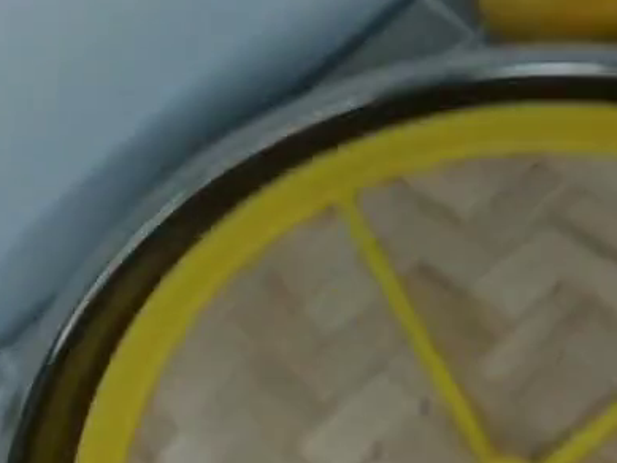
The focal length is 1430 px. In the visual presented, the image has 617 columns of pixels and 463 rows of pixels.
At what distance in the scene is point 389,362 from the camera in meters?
0.363

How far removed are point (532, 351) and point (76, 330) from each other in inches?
4.67

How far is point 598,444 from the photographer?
1.148ft

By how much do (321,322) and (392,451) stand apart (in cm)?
3.8

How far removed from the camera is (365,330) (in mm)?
366

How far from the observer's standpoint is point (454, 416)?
0.356 m

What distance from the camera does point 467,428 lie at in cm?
35.5

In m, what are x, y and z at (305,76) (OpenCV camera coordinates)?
(-0.001, -0.052, 0.486)

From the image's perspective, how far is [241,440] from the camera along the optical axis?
14.10 inches

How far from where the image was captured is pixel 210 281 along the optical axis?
37.5 cm

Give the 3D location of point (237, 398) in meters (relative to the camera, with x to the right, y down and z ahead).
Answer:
(-0.018, 0.043, 0.363)

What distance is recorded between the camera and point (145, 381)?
0.368 meters

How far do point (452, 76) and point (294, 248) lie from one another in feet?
0.205

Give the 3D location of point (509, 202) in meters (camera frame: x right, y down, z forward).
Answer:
(0.051, -0.007, 0.375)

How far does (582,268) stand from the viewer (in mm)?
364
